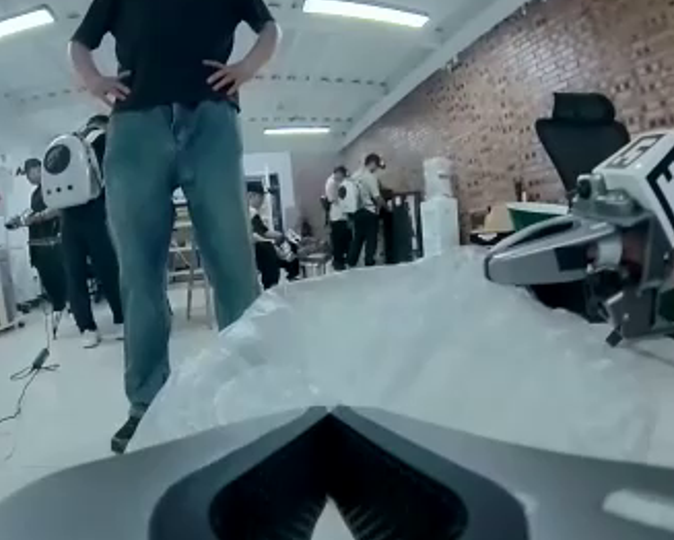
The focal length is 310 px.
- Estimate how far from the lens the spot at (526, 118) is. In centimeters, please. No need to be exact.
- Around 237 centimeters.
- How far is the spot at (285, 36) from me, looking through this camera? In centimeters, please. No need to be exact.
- 307 centimeters from the camera.
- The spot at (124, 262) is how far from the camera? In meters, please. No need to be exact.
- Depth: 0.70 meters.
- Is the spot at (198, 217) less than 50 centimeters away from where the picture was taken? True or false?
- False.
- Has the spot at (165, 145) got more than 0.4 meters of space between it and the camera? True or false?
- True.
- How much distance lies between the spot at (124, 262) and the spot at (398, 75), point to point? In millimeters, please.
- The distance is about 4696 millimeters.
